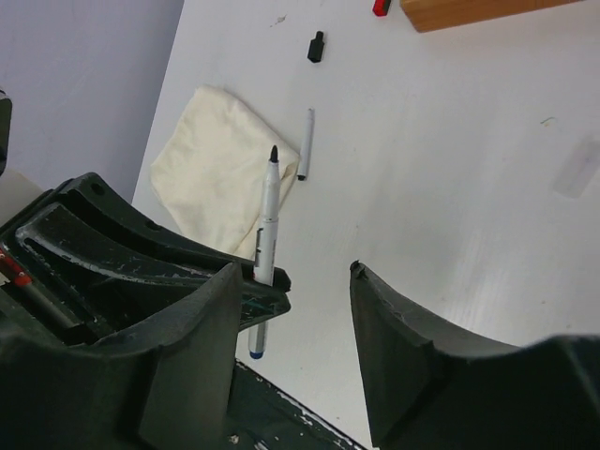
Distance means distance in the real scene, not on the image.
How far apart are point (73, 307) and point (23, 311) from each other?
18 mm

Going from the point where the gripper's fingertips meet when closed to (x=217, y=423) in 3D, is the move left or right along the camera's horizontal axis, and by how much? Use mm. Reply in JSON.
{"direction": "left", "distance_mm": 22}

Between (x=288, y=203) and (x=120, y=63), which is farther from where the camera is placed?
(x=120, y=63)

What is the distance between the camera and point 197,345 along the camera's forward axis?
0.083 meters

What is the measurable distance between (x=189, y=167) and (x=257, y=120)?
13.0 cm

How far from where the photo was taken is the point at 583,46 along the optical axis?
0.268 meters

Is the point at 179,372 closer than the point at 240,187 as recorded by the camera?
Yes

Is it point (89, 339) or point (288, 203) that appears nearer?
point (89, 339)

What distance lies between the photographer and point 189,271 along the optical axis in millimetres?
177

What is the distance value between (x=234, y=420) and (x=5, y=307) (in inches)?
13.24

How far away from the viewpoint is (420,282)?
317 millimetres

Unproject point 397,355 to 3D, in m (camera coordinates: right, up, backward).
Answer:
(0.021, -0.028, -0.079)

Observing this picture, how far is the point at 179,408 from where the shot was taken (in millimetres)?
71

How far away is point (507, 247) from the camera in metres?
0.279

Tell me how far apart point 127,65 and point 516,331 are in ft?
2.315

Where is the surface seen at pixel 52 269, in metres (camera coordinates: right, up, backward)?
(-0.102, -0.018, -0.148)

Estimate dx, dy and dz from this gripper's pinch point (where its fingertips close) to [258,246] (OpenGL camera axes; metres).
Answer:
(-0.018, 0.007, -0.028)

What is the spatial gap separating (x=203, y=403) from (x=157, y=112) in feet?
2.117

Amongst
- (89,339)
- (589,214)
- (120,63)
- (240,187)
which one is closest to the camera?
(89,339)

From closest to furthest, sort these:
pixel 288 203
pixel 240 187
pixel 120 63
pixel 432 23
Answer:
pixel 432 23 → pixel 288 203 → pixel 240 187 → pixel 120 63

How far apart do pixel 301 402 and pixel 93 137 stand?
56.1 centimetres

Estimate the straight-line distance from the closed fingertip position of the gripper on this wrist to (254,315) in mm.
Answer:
52

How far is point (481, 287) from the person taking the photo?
287 mm

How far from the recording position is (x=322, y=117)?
41.0cm

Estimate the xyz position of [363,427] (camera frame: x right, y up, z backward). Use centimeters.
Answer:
(5.7, -18.3, -33.0)

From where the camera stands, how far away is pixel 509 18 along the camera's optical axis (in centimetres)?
30.2

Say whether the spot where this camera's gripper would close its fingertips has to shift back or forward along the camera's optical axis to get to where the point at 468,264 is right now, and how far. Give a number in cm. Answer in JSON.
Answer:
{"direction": "forward", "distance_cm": 14.5}
